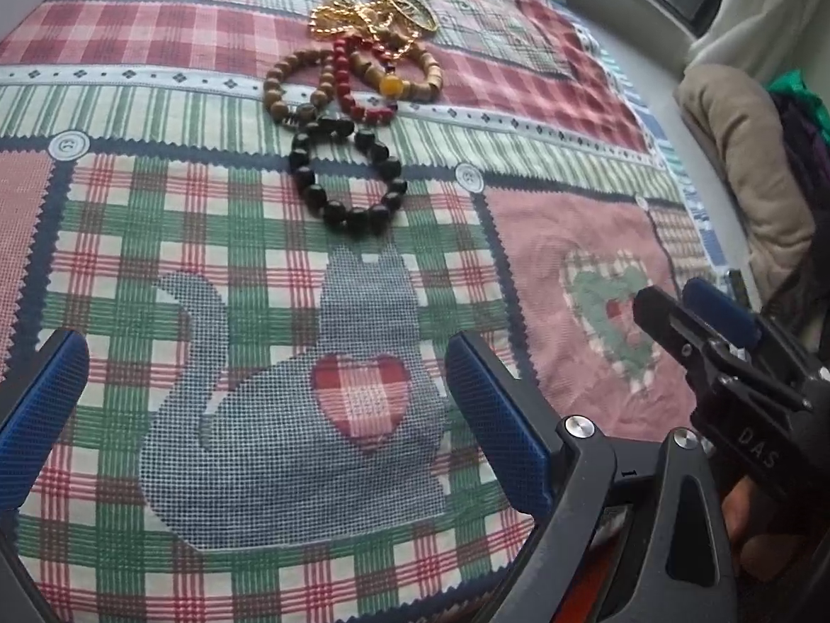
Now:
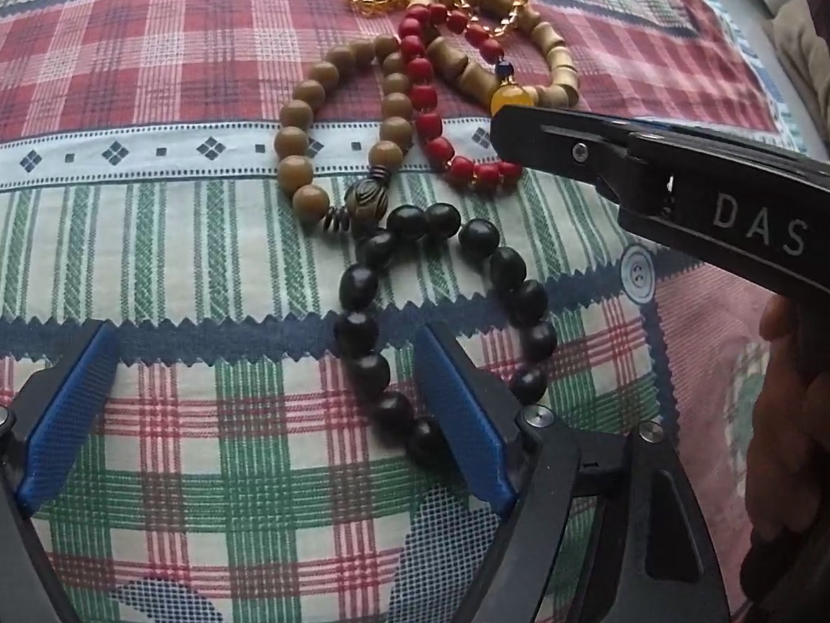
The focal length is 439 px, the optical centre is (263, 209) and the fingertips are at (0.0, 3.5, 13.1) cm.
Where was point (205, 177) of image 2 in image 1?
[227, 95]
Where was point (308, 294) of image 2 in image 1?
[275, 147]
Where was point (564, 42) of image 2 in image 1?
[438, 65]
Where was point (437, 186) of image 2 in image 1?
[344, 115]
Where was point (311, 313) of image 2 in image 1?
[276, 154]
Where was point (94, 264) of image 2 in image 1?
[167, 119]
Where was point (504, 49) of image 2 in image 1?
[396, 64]
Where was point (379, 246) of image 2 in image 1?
[311, 127]
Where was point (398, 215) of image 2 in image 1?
[322, 118]
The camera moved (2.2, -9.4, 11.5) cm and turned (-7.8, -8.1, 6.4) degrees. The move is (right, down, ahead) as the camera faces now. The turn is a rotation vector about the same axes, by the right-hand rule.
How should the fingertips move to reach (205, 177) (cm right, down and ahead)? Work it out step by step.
Same point in image 1: (227, 95)
Lens distortion: small
Corrected for the turn = (227, 95) rotated by (7.8, 8.1, -6.4) degrees = (272, 31)
Parallax in y = 31 - 177 = -146 px
Pixels from centre = 31 - 209 = -178 px
Depth = (focal length · move down - pixels from centre · move ahead) / parallax = (439 · (-9.4) - (-178) · 11.5) / (-146) = (-4126.6 - (-2047)) / (-146) = -2079.6 / (-146) = 14.2 cm
Right of the camera = (x - centre x) · depth / focal length = (205 - 263) · 14.2 / 439 = -1.9 cm
Down from the camera = (y - centre y) · depth / focal length = (177 - 209) · 14.2 / 439 = -1.0 cm
From the fingertips = (right, down, depth) - fingertips = (-1.9, -1.0, 14.2) - (0.0, 3.5, 13.1) = (-1.9, -4.5, 1.1) cm
Between the fingers? no
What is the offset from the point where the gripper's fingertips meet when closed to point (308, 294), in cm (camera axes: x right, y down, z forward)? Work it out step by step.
Same point in image 1: (275, 147)
Lens distortion: small
Corrected for the turn = (275, 147) rotated by (7.8, 8.1, -6.4) degrees = (328, 79)
Parallax in y = 79 - 294 = -215 px
Pixels from centre = 79 - 209 = -130 px
Depth = (focal length · move down - pixels from centre · move ahead) / parallax = (439 · (-9.4) - (-130) · 11.5) / (-215) = (-4126.6 - (-1495)) / (-215) = -2631.6 / (-215) = 12.2 cm
Right of the camera = (x - centre x) · depth / focal length = (308 - 263) · 12.2 / 439 = 1.3 cm
Down from the camera = (y - centre y) · depth / focal length = (294 - 209) · 12.2 / 439 = 2.4 cm
From the fingertips = (right, down, depth) - fingertips = (1.3, 2.4, 12.2) - (0.0, 3.5, 13.1) = (1.3, -1.1, -0.9) cm
Between the fingers? maybe
